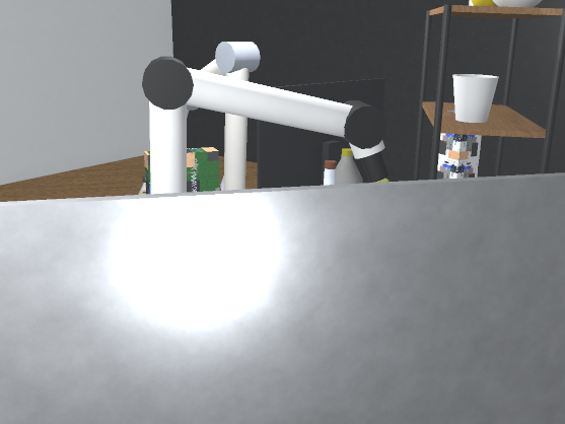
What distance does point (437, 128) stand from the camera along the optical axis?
109.2 centimetres

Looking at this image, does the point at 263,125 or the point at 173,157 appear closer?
the point at 173,157

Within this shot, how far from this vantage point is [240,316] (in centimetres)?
95.9

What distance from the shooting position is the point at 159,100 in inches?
45.33

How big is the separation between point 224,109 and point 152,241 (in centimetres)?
41.8

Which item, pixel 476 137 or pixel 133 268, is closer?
pixel 133 268

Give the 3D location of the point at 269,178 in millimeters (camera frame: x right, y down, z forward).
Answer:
(-36, -96, 1680)

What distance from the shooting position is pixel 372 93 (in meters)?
1.956

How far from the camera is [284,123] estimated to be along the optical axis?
1264 millimetres

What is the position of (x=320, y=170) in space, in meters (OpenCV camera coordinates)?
(0.116, -0.127, 1.839)

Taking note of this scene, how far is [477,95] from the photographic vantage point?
1.135 m

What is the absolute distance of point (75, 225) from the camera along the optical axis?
0.854 meters

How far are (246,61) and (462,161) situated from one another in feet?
2.175

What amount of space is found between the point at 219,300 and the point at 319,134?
0.956 m

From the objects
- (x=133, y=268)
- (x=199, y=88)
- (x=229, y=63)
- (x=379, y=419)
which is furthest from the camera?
(x=229, y=63)

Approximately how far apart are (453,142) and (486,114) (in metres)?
0.084

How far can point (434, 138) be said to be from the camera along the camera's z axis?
110.0cm
